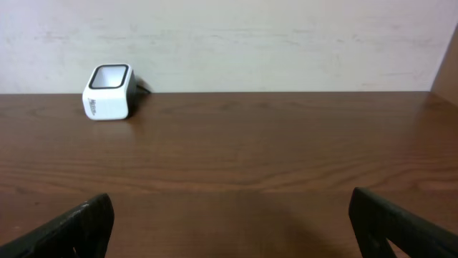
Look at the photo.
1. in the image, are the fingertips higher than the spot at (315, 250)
Yes
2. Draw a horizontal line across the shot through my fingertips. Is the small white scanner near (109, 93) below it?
No
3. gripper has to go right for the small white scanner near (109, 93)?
No
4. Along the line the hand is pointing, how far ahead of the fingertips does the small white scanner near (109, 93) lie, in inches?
14.7 inches
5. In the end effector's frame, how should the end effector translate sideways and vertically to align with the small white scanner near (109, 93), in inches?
9.3 inches to the left / 2.3 inches down
